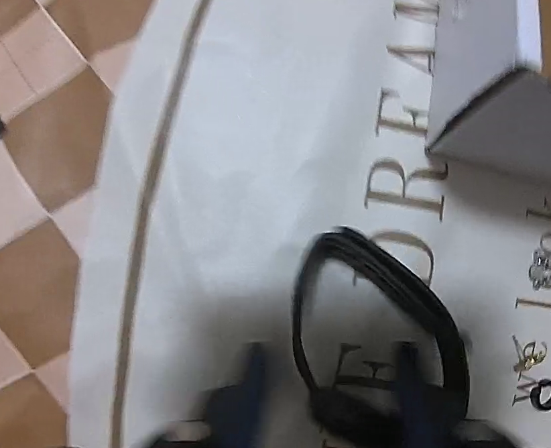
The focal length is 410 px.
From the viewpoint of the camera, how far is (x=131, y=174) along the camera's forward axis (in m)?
0.127

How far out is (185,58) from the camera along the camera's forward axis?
5.16 inches

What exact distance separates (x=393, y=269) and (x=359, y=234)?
1.5 centimetres

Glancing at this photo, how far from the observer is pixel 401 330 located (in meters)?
0.121

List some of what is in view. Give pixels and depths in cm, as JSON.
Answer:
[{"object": "black watch", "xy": [379, 273], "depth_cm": 11.8}]

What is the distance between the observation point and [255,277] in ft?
0.405

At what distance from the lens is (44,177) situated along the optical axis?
127 mm

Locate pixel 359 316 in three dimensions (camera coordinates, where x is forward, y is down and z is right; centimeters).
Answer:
(12.2, 2.8, 2.6)

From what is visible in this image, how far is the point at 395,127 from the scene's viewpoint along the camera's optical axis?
0.129 m

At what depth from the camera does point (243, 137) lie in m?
0.128

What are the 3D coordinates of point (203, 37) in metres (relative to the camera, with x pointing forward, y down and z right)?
(0.132, -0.065, -0.026)

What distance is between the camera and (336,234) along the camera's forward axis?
0.121 m

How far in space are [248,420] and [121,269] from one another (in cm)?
6.7

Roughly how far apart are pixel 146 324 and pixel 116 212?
0.119 feet

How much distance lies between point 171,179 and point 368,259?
65 millimetres
